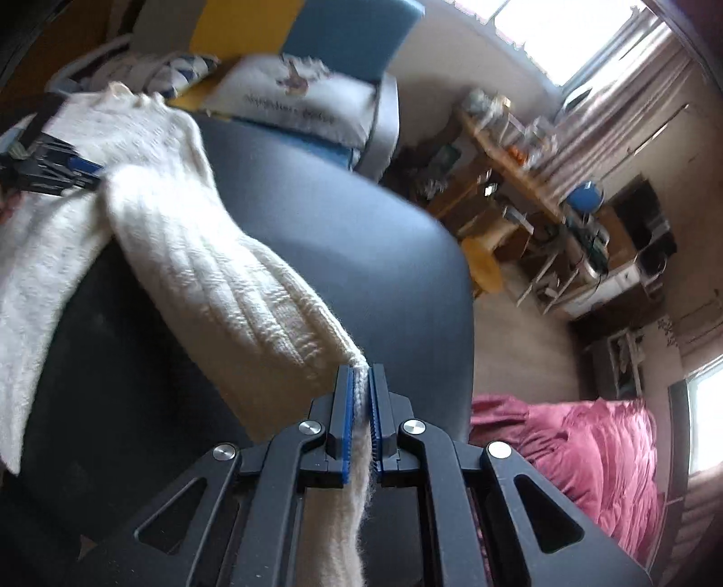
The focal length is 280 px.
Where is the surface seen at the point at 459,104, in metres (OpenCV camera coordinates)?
(0.465, -0.891, 0.950)

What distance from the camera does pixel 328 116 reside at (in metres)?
0.635

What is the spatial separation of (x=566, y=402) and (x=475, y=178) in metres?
1.456

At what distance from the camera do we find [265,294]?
153 mm

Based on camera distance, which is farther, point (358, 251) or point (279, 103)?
point (279, 103)

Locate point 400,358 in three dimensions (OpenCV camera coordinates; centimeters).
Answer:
(4.6, 5.9, 28.2)

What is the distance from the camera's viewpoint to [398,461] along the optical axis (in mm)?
71

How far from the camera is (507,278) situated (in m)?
1.396

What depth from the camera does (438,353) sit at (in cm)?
30.8

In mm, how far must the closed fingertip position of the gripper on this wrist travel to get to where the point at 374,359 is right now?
141

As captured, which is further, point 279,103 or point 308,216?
point 279,103

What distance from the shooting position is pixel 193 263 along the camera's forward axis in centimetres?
16.0

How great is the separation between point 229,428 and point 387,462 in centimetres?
16.3

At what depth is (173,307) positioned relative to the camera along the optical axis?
0.154m

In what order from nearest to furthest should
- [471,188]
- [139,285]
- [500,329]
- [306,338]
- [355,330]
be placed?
1. [306,338]
2. [139,285]
3. [355,330]
4. [471,188]
5. [500,329]

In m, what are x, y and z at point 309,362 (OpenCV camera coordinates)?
(-0.023, 0.029, 0.133)

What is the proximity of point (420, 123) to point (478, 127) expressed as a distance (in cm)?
33.2

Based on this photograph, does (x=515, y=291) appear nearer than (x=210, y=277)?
No

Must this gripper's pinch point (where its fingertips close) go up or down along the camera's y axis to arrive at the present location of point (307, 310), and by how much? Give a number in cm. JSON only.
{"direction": "up", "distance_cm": 3.2}

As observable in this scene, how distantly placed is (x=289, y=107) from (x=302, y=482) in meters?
0.812

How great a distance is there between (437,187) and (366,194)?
81.2 centimetres

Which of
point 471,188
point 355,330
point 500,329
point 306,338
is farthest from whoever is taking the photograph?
point 500,329

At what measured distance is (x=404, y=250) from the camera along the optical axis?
0.354m

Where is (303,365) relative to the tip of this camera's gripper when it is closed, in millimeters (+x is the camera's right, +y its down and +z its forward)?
(-27, -5, 4)

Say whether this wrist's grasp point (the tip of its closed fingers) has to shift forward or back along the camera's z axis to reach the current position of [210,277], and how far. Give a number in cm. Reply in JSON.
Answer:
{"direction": "forward", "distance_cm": 2.7}

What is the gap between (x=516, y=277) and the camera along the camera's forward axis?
1430 mm

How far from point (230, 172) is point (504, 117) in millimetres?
1118
